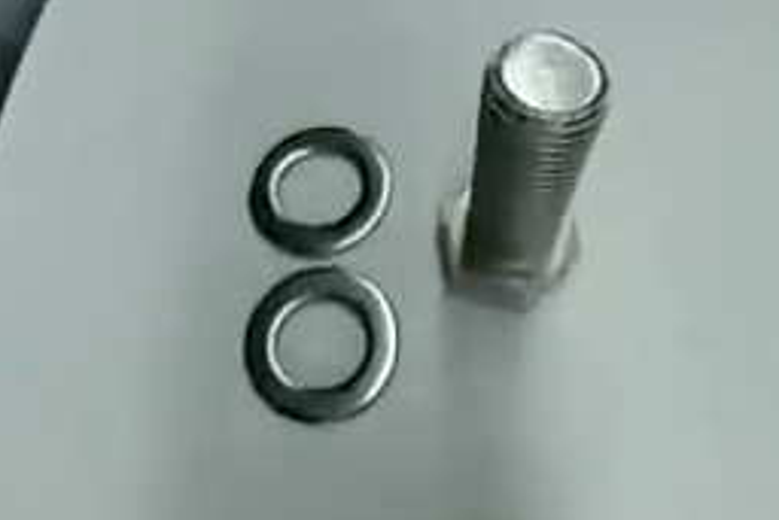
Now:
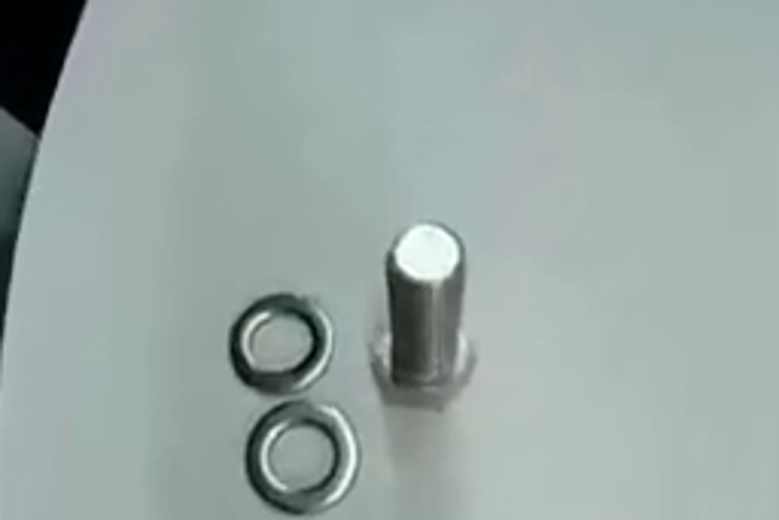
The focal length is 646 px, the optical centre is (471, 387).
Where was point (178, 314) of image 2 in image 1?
[196, 141]
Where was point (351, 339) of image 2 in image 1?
[414, 195]
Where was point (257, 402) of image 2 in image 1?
[276, 263]
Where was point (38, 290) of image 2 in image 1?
[37, 104]
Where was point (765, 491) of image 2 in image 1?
out of view
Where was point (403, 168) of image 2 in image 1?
[514, 1]
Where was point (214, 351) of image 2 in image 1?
[233, 189]
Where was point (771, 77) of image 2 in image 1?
out of view
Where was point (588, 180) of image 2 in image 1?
[743, 61]
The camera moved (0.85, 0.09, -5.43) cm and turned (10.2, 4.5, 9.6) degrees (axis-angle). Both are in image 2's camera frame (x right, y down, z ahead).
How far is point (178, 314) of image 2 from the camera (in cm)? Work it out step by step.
Match in image 1: (196, 141)
Lens distortion: too large to triangulate
Estimated depth ≈ 21.5 cm
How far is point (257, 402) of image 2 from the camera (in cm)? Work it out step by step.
Match in image 1: (276, 263)
Lens distortion: too large to triangulate
Estimated depth ≈ 20.6 cm
